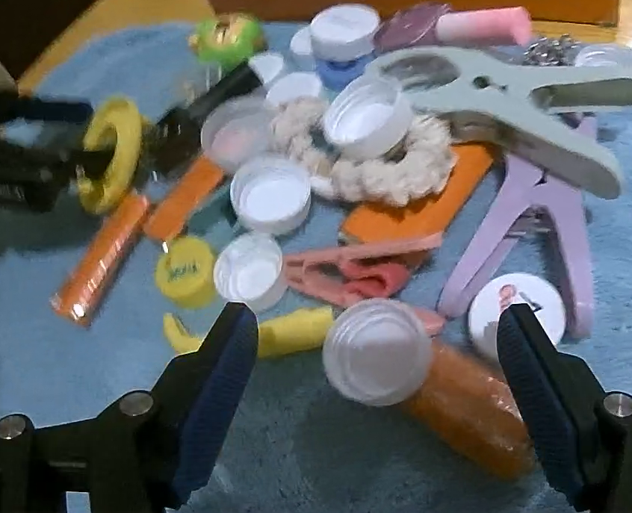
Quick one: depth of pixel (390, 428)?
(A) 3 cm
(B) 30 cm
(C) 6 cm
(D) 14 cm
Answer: D
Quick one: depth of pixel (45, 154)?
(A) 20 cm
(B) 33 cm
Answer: A
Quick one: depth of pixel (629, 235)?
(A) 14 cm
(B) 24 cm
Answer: A
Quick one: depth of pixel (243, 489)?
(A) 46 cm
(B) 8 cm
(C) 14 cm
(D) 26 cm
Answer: C
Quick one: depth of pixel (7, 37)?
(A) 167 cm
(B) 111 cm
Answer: B
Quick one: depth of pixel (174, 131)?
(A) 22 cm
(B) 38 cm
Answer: A
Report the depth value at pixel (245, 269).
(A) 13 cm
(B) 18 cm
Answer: B
